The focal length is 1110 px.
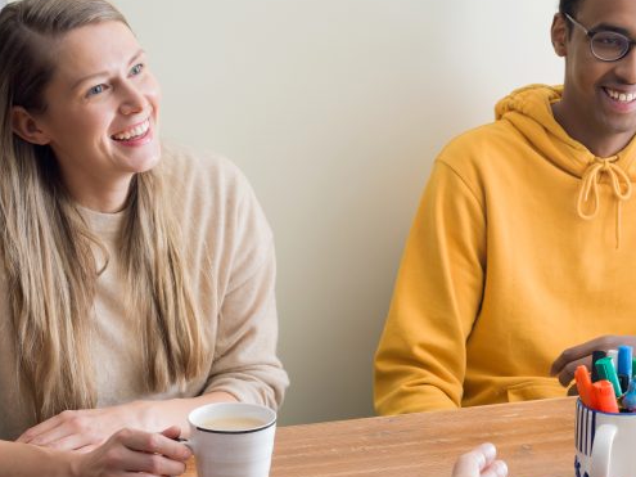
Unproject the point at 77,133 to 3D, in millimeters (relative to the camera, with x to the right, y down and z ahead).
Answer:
(-354, -155, 1629)

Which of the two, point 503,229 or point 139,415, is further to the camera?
point 503,229

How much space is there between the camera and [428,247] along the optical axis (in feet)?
6.81

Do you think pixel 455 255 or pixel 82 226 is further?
pixel 455 255

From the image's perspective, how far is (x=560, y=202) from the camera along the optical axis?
2104 millimetres

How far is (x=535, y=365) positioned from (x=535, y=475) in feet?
2.59

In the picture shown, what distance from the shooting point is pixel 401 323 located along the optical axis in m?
2.02

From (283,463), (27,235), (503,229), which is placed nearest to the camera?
(283,463)

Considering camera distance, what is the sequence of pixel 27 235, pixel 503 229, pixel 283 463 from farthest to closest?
pixel 503 229 > pixel 27 235 > pixel 283 463

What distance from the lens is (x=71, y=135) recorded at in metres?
1.64

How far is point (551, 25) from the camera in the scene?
2.25 meters

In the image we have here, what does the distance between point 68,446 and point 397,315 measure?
797mm

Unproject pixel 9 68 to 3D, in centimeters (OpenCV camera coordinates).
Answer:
(-47, -26, 166)

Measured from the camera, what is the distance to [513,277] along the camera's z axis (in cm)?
206

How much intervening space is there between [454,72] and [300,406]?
0.78 meters

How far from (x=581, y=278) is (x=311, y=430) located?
83 centimetres

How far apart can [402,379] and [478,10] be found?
2.74 feet

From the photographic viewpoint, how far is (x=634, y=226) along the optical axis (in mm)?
2118

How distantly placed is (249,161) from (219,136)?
0.08 m

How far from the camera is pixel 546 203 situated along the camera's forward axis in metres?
2.11

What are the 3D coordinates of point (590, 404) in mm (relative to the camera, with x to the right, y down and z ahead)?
(299, 182, 1239)

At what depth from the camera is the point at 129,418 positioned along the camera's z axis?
1.47 meters

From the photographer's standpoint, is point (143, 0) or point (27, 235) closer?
point (27, 235)
